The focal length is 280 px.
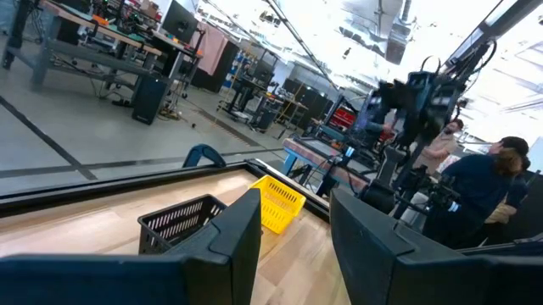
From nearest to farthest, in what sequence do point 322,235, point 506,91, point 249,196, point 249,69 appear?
1. point 249,196
2. point 322,235
3. point 506,91
4. point 249,69

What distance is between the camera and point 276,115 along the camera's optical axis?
566.6cm

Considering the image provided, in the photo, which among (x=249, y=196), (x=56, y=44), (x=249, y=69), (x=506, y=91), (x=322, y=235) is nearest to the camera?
(x=249, y=196)

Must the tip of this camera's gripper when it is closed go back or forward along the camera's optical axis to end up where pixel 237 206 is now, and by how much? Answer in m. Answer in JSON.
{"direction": "back", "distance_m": 0.024}

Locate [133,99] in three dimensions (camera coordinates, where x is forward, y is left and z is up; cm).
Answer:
(352.7, 180.1, 71.5)

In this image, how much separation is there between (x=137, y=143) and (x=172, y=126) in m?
1.035

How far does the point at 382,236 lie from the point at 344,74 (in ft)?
18.255

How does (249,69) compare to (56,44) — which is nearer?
(56,44)

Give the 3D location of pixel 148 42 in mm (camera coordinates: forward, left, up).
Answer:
(3563, 1634, 1466)

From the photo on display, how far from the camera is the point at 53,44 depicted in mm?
2683

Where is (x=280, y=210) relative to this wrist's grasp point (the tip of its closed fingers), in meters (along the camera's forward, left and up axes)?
(0.429, -0.004, -0.090)

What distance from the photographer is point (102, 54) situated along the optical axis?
121.68 inches

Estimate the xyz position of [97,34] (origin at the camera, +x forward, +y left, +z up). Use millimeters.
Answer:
(3341, 2153, 1484)

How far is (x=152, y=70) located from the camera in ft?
12.034

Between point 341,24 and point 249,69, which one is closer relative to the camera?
point 341,24

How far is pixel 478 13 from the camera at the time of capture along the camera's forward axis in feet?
10.637

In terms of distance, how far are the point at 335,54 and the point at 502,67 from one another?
2.543 m

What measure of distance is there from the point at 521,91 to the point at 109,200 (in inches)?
217.72

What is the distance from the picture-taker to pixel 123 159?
2348mm

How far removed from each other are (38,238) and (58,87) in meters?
3.703

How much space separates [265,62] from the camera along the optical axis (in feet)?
17.777

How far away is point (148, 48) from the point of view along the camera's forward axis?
11.252 ft

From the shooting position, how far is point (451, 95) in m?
0.502

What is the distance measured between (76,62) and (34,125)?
152.7 centimetres

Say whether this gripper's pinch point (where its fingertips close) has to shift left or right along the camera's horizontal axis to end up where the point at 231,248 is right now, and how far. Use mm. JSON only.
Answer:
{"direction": "left", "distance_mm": 19}

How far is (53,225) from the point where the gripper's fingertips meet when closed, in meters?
0.343

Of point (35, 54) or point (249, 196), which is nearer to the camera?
point (249, 196)
